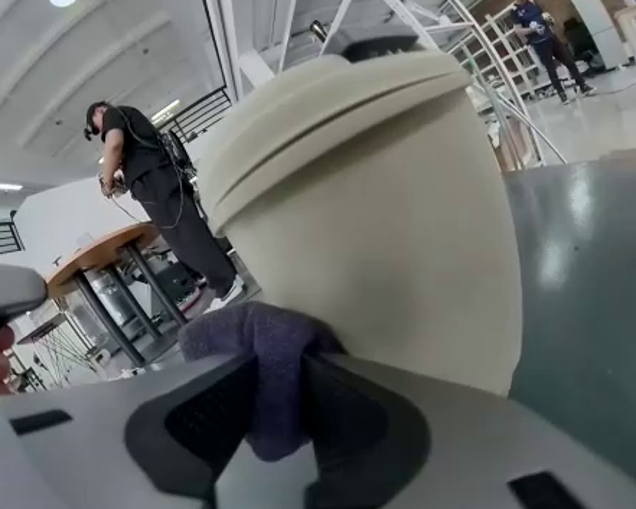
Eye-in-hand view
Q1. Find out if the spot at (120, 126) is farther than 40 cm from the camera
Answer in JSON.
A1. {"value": true}

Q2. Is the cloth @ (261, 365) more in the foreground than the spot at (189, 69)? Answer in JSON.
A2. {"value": true}

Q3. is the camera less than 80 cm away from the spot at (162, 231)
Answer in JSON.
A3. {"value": false}

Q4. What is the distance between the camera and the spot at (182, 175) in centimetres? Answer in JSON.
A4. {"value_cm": 110.0}

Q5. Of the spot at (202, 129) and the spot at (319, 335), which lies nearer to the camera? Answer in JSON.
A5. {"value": "spot at (319, 335)"}

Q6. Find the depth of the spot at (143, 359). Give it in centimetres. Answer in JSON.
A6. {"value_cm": 105.7}

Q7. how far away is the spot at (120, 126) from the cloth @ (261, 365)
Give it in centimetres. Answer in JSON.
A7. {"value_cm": 150.2}

